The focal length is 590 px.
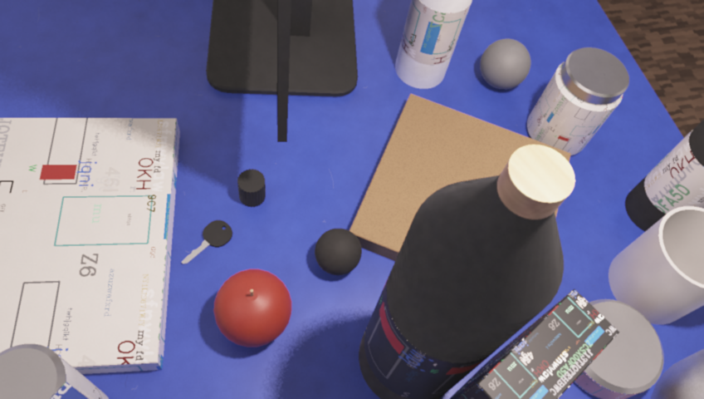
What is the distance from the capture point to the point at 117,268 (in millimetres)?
516

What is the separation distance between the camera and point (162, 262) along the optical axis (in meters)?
0.523

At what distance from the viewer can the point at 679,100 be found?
1.897 metres

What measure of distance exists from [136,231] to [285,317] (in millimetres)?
161

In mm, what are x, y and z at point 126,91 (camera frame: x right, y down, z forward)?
(-244, -117, 641)

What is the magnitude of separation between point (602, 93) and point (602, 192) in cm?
12.3

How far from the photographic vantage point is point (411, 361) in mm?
398

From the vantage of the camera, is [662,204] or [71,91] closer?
[662,204]

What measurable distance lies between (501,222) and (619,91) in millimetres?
373

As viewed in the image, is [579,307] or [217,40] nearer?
[579,307]

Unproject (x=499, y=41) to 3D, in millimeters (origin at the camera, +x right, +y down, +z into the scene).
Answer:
(166, -178, 669)

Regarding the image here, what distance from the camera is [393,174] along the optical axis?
0.599m

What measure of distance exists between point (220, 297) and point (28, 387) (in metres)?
0.159

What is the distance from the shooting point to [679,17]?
2099 mm

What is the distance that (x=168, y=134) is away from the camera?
58.9cm

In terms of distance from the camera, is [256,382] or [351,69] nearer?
[256,382]

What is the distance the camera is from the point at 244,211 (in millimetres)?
585

